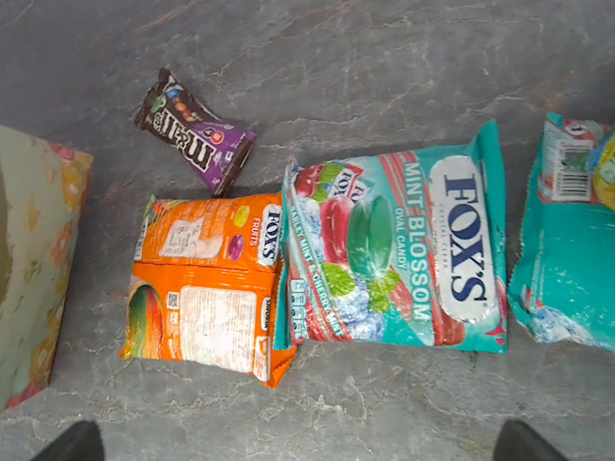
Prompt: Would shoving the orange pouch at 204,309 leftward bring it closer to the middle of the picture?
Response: no

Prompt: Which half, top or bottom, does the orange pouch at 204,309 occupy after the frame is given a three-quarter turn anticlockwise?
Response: top

